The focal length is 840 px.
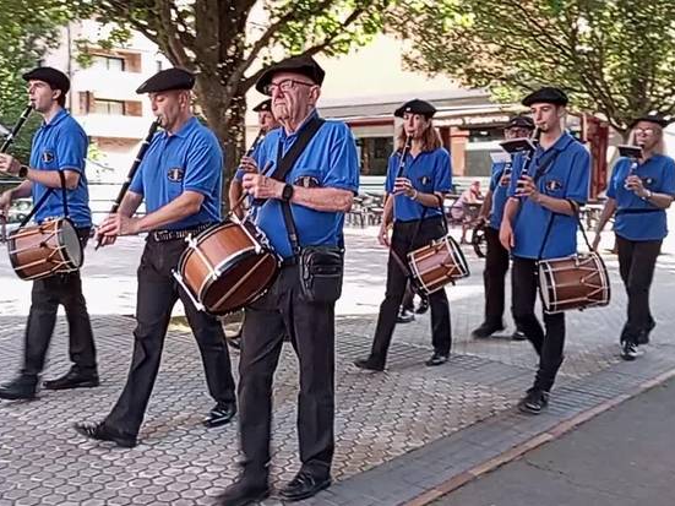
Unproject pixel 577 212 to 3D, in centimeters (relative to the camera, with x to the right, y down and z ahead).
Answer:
(149, -25, 529)

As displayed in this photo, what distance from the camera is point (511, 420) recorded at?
5.21 metres

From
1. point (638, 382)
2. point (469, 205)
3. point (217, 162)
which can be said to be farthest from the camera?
point (469, 205)

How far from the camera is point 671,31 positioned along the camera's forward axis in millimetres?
14071

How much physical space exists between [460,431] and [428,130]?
2443mm

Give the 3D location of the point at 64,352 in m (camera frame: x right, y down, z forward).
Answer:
(-2.21, 0.80, 6.72)

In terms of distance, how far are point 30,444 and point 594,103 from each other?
13883 millimetres

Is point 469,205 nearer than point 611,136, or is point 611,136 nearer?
point 469,205

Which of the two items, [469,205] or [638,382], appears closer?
[638,382]

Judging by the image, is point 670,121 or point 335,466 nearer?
point 335,466

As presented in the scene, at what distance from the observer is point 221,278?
3628 millimetres

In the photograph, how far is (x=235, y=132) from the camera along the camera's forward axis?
8.05m

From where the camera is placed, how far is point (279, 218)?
3805 mm

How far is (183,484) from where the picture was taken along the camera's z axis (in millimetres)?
4040

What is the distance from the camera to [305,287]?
373 centimetres

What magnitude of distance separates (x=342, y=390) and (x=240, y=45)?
383 centimetres

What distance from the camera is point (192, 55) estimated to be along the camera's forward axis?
782cm

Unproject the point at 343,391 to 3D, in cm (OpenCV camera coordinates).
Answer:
(4, 94, 573)

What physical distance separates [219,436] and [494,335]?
3717 millimetres

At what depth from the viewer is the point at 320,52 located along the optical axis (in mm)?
8804

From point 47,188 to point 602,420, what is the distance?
3704 millimetres

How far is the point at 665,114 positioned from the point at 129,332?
38.4 feet

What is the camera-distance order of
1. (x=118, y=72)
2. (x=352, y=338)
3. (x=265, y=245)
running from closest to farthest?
(x=265, y=245) → (x=352, y=338) → (x=118, y=72)
